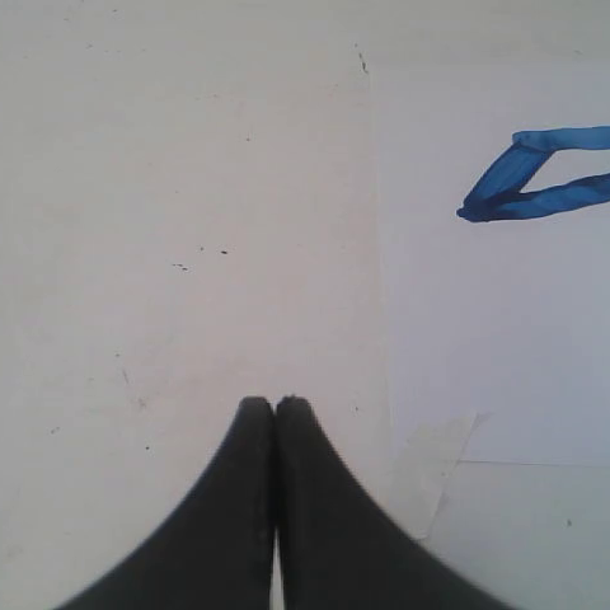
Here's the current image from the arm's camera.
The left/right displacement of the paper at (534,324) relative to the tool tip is 11.9 centimetres to the right.
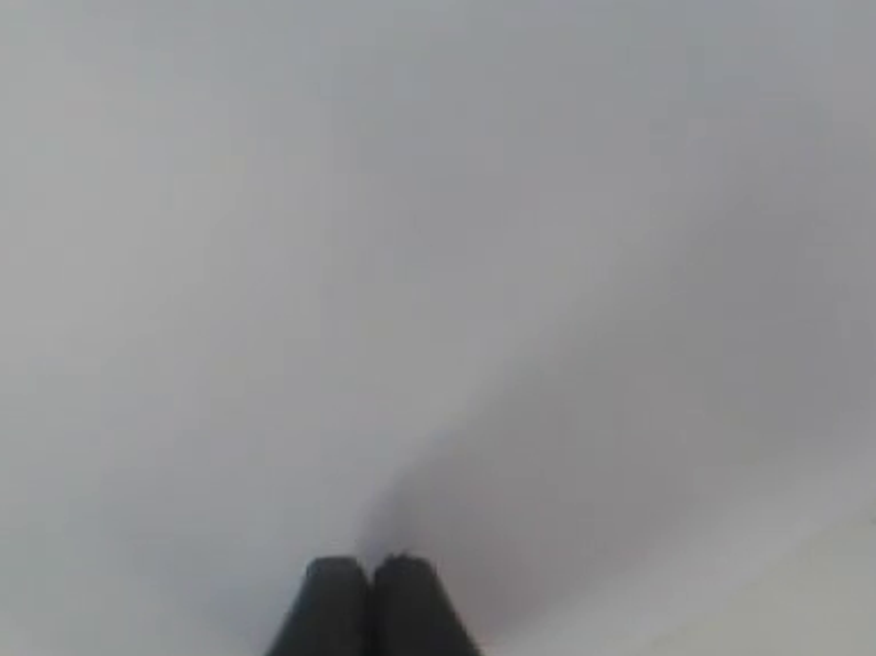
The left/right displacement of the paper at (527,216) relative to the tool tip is 1.8 centimetres to the right.
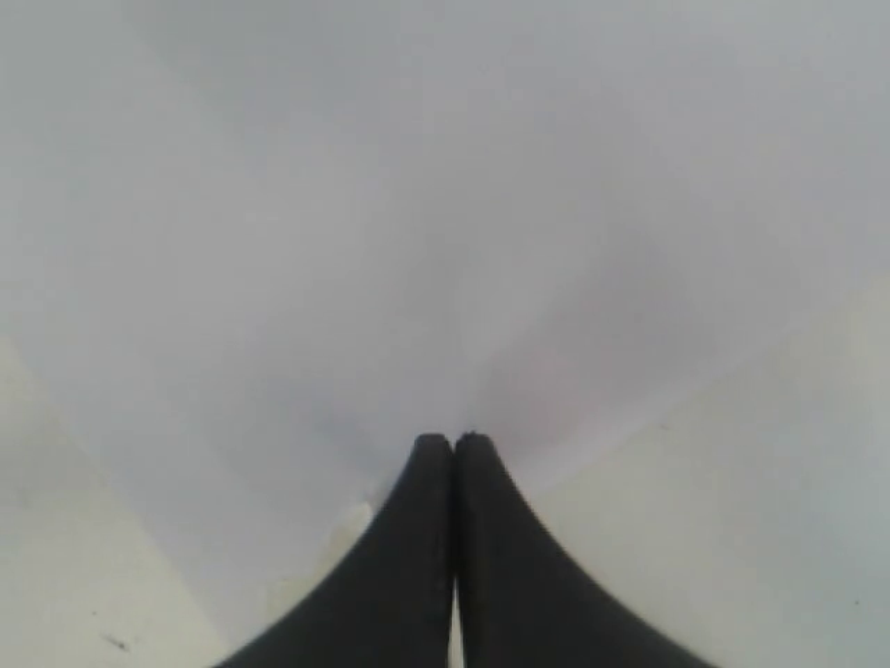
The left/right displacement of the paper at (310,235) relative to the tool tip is 2.6 centimetres to the left.
